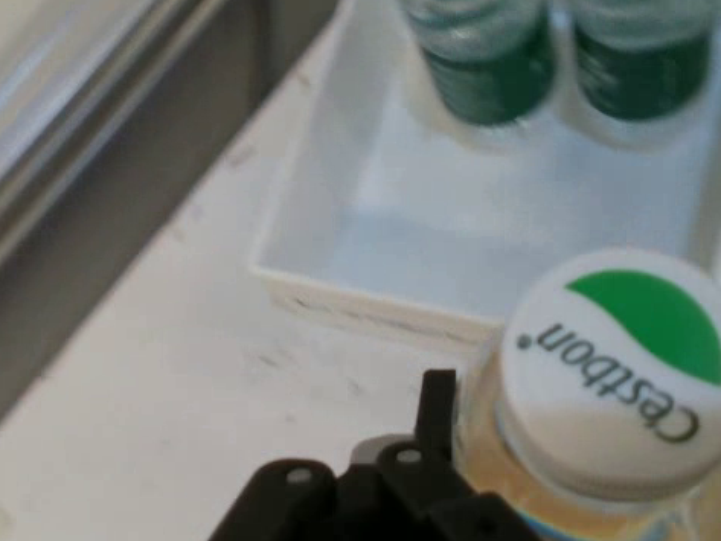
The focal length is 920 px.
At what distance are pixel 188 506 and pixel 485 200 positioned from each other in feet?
0.700

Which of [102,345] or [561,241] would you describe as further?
[102,345]

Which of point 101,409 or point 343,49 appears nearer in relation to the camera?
point 343,49

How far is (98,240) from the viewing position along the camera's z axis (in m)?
0.748

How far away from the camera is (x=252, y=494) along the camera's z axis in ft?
0.428

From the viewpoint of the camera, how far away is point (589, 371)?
5.34 inches

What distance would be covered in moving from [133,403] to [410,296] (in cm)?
15.8

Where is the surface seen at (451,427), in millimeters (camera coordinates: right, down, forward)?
(16, 27, 159)

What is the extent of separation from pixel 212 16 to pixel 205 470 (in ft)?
1.068

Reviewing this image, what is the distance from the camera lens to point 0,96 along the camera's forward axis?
607 mm

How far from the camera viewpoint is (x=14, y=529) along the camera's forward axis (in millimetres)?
494

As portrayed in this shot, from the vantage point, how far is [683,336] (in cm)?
13.5

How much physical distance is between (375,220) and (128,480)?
183 mm

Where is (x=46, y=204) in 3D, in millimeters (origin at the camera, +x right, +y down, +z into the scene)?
(-205, -43, 617)

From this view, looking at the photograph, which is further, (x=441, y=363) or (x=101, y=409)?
(x=101, y=409)

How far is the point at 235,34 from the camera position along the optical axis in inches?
29.47

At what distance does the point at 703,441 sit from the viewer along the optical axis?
0.417 feet

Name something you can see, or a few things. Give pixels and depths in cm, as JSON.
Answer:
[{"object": "cap", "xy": [634, 369], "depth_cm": 13.4}]
